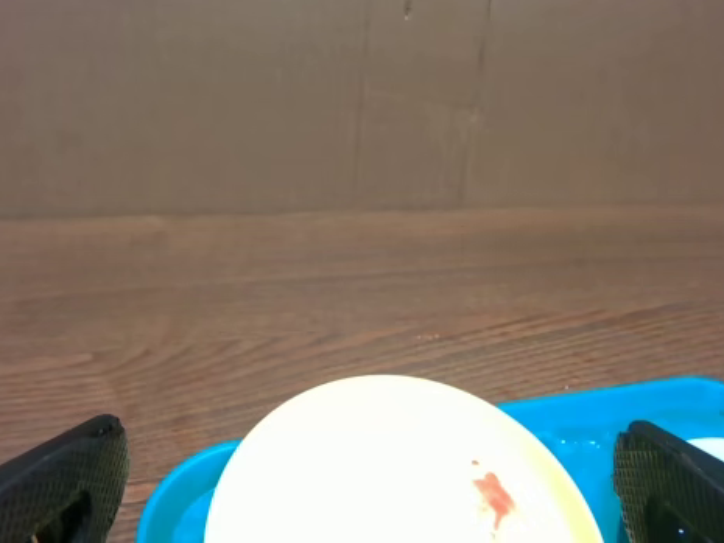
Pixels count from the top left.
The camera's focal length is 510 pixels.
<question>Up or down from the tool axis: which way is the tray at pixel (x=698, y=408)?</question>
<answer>To aim directly at the tray at pixel (x=698, y=408), the end effector must shift, in its own frame, down.</answer>
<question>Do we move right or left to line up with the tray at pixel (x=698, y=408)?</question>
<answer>The lateral correction needed for the tray at pixel (x=698, y=408) is to the right.</answer>
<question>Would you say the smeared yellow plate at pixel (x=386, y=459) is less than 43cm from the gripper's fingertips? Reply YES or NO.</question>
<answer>YES</answer>
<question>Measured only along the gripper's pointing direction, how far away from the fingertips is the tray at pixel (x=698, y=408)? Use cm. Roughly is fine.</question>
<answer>Projected onto the approach axis, the distance from the fingertips to the tray at pixel (x=698, y=408) comes to 21cm.</answer>
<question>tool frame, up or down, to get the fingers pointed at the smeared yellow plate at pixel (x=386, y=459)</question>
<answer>For pointing at the smeared yellow plate at pixel (x=386, y=459), the required vertical shift in the end effector's frame is down.</answer>
